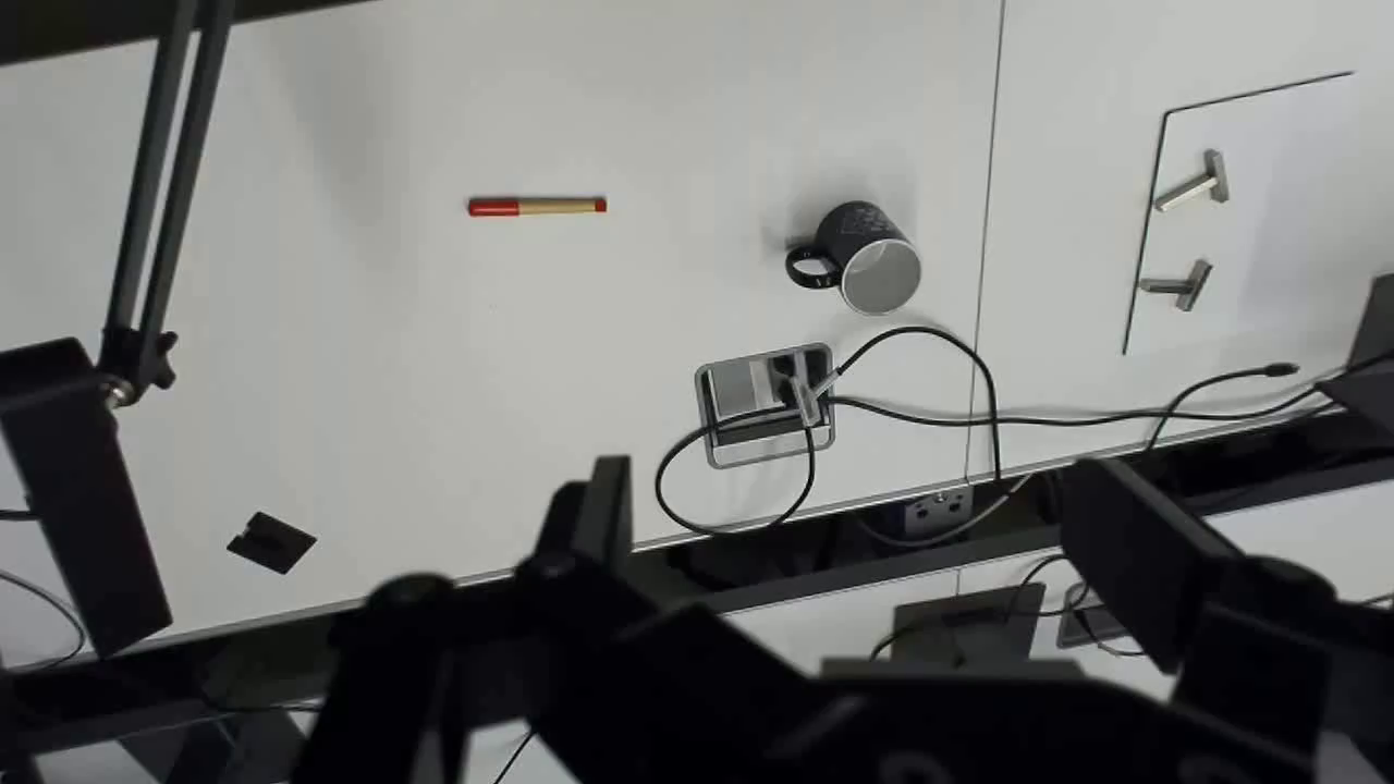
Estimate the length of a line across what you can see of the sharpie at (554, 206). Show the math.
Physical size ≈ 13.4 cm
Edge pixels: (467, 206), (607, 206)
Size in the image = 607 - 467 = 140 px
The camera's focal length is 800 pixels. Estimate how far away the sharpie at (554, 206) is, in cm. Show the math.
Depth = focal length * physical size / size in the image = 800 * 13.4 / 140 = 76.6 cm
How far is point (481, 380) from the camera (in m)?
0.88
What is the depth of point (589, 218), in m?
0.80
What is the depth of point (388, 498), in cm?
95.7
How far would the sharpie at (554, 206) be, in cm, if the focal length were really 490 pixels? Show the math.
Depth = focal length * physical size / size in the image = 490 * 13.4 / 140 = 46.9 cm
